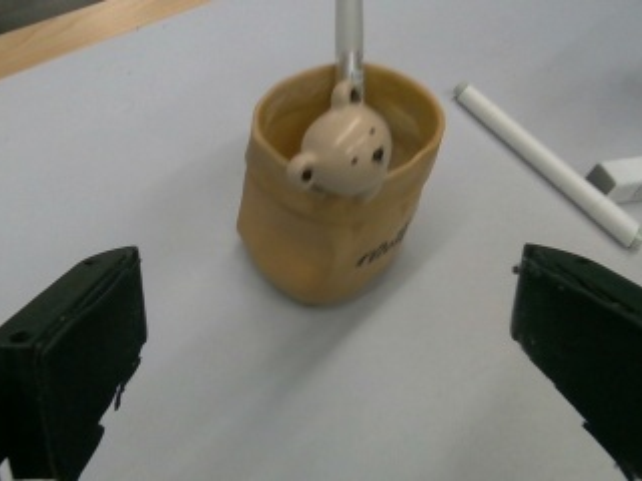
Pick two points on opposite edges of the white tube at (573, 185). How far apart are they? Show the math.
Actual span ~ 14.4 cm
Edge pixels: (457, 86), (641, 243)
Apparent span = sqrt((641 - 457)**2 + (243 - 86)**2) = 242 px
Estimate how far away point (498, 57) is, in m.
0.336
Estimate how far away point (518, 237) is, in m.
0.234
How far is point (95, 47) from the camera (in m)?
0.322
